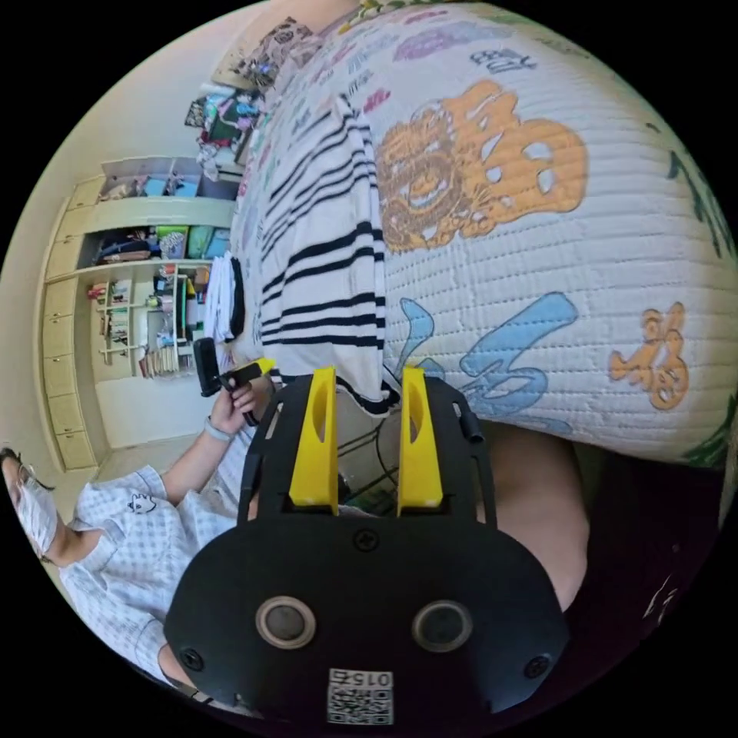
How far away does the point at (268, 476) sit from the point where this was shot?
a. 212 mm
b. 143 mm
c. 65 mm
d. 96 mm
c
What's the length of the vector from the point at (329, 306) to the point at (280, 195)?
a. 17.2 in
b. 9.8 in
b
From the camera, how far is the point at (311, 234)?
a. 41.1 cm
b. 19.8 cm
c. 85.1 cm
b
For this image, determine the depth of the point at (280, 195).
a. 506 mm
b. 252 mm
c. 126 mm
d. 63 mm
b
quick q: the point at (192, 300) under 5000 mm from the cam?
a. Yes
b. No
a
